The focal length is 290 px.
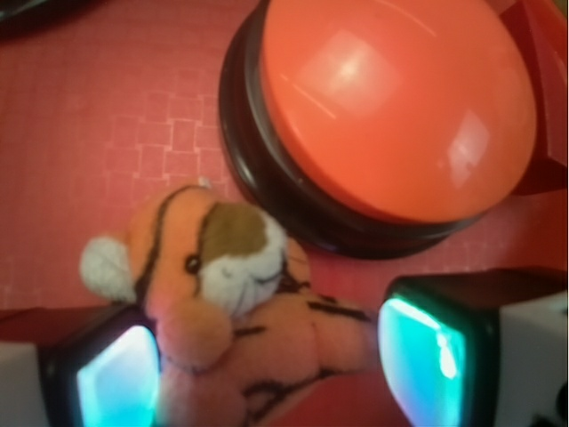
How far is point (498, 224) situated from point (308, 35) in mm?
93

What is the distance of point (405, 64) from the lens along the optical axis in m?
0.061

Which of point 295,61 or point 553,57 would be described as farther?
point 553,57

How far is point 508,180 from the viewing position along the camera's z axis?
6.1cm

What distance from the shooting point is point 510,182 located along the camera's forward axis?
0.201 feet

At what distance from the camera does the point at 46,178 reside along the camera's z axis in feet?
0.262

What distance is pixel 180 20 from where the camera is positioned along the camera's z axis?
0.305 feet

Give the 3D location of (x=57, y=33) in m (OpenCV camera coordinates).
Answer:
(-0.069, -0.060, 0.086)

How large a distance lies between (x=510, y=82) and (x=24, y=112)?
0.439 ft

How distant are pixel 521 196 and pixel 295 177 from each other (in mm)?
98

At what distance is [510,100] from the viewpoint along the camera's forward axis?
64 mm

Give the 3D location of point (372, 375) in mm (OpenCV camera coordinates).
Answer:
(31, 47, 85)

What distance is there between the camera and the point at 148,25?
9.1 cm

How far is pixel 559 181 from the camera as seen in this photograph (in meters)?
0.084

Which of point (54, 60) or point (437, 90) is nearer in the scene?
point (437, 90)

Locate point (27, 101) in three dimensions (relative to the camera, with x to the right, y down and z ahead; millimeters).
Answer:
(-74, -35, 82)

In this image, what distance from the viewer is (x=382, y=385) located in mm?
85

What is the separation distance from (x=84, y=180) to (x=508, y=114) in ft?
0.364

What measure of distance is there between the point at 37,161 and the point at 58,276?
0.111ft

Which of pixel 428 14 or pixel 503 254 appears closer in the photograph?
pixel 428 14

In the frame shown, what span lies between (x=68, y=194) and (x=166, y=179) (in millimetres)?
28
